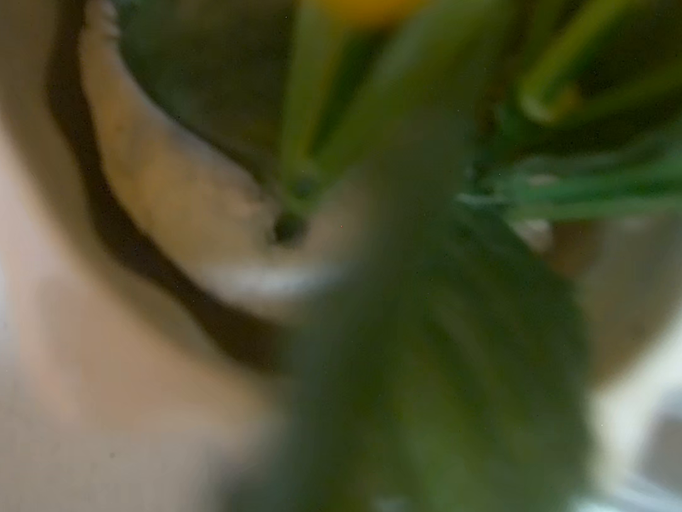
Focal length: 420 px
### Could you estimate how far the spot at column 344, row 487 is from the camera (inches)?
approx. 2.7 in

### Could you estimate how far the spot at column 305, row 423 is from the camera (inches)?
approx. 2.9 in

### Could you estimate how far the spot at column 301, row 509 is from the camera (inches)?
approx. 2.9 in

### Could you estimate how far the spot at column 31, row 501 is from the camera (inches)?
approx. 3.5 in

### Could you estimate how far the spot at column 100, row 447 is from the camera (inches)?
approx. 3.7 in

